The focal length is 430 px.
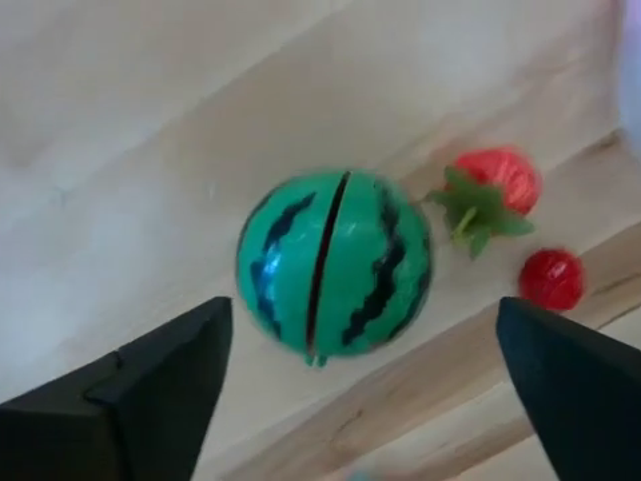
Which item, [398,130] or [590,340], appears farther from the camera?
[398,130]

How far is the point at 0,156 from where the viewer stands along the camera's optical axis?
0.497 feet

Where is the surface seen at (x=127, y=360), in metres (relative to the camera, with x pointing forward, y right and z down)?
(0.072, -0.032, 0.020)

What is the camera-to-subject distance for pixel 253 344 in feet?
0.61

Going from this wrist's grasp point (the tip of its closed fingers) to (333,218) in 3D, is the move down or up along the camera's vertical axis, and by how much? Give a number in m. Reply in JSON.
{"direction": "up", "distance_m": 0.026}

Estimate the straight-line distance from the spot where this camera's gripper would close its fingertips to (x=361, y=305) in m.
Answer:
0.01

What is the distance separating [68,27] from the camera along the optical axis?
13.9 cm

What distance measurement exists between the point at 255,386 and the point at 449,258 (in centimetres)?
10.3

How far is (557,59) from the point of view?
0.501ft

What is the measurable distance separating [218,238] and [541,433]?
12.5cm

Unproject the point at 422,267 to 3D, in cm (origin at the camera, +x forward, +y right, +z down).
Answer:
(12.5, 3.0, 0.8)

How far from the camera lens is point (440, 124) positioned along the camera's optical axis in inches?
6.24

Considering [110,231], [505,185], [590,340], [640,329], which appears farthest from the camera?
[640,329]

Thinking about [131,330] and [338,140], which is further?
[131,330]

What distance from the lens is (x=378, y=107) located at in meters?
0.15

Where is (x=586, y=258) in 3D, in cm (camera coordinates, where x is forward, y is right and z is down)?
(18.4, 11.7, 0.8)

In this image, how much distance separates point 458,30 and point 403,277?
0.295 feet

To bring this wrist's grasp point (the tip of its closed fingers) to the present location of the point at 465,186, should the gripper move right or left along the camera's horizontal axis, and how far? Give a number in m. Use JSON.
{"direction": "right", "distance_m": 0.035}

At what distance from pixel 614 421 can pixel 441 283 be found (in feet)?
0.38

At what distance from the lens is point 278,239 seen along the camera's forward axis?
0.397ft

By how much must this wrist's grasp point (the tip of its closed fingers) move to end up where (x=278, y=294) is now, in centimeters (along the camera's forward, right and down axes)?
(1.3, -2.6, -0.5)

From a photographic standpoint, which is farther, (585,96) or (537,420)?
(585,96)

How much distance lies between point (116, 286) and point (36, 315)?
0.114 ft

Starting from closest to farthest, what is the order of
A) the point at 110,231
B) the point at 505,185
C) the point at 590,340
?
the point at 590,340
the point at 505,185
the point at 110,231

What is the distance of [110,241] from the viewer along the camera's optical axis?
0.543 feet

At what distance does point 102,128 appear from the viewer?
0.494 feet

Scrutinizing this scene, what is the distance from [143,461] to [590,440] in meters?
0.07
